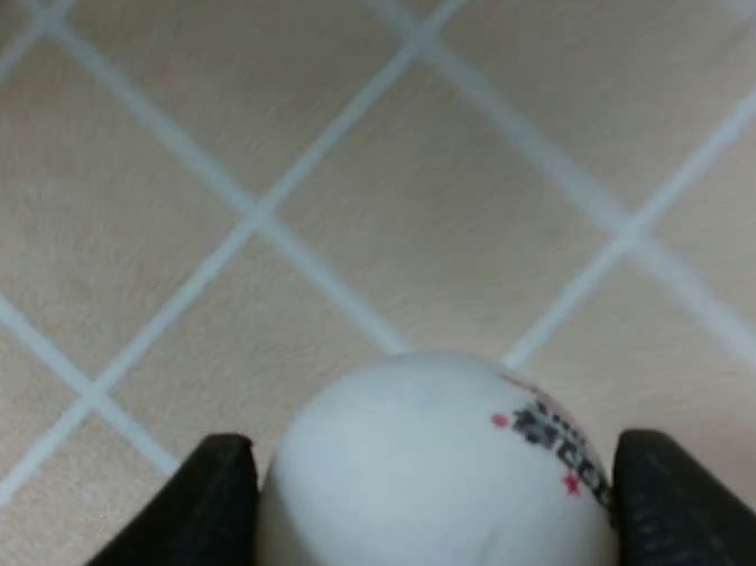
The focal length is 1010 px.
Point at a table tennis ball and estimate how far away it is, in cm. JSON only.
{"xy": [434, 516], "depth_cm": 9.4}
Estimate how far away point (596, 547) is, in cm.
9.9
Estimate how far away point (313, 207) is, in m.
0.169
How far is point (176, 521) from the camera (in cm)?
9.4
